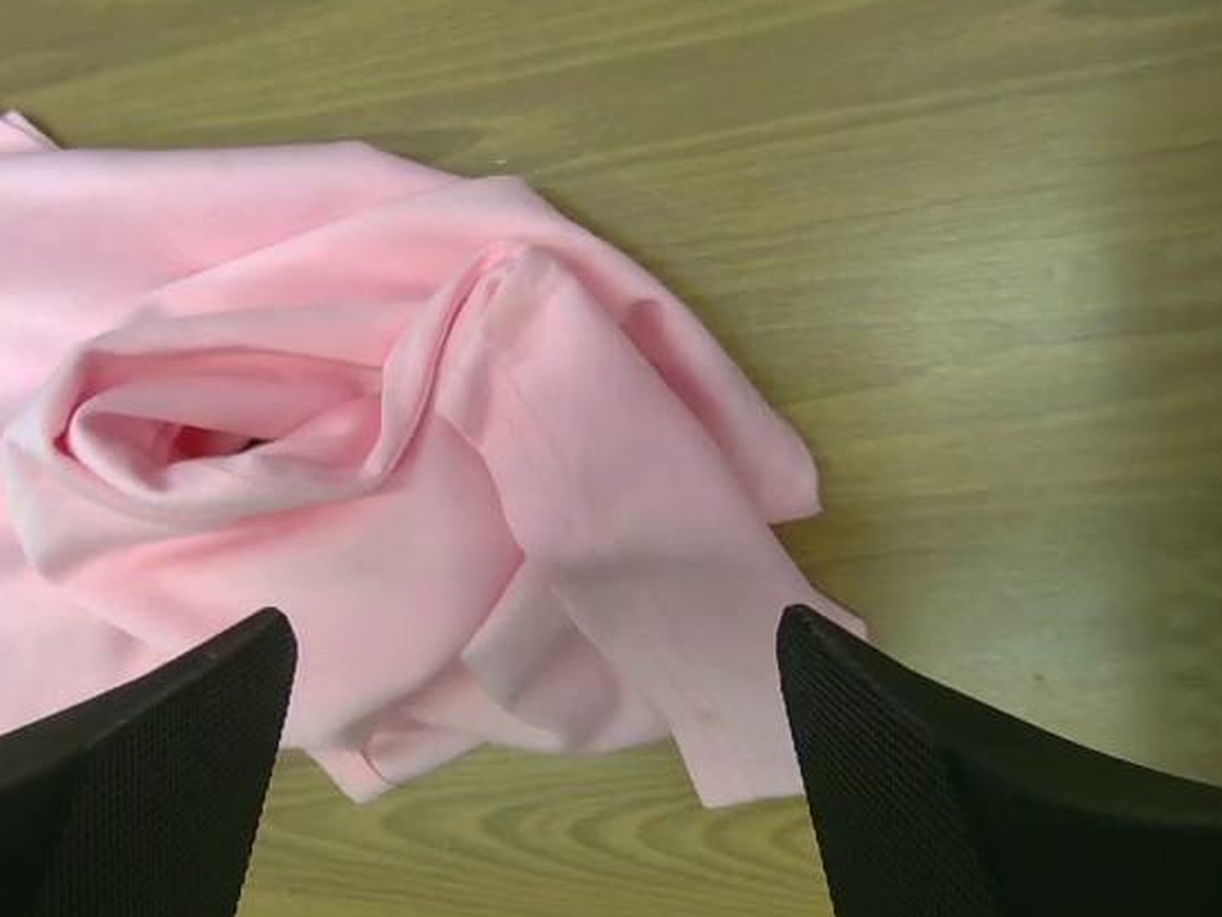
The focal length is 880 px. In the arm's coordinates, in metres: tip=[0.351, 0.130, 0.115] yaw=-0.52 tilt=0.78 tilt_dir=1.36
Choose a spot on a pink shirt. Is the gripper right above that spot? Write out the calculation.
Pink shirt: pixel (362, 467)
Going straight down, the gripper lands at: (616, 560)
Gap right in the picture ~ -0.060 m
Gap up in the picture ~ 0.024 m
Picture right, in the arm's axes = (cos(yaw), sin(yaw)) = (cos(-0.52), sin(-0.52)) = (0.868, -0.497)
Picture up, in the arm's axes = (-sin(yaw), cos(yaw)) = (0.497, 0.868)
Move = gap right * picture right + gap up * picture up = -0.060 * (0.868, -0.497) + 0.024 * (0.497, 0.868) = (-0.040, 0.051) m
Target = tip + move = (0.351, 0.130) + (-0.040, 0.051) = (0.311, 0.181) m
Distance to move = sqrt((-0.040)**2 + 0.051**2) = 0.065 m
Lined up (within 0.02 m)? 0.065 >= 0.02, so no
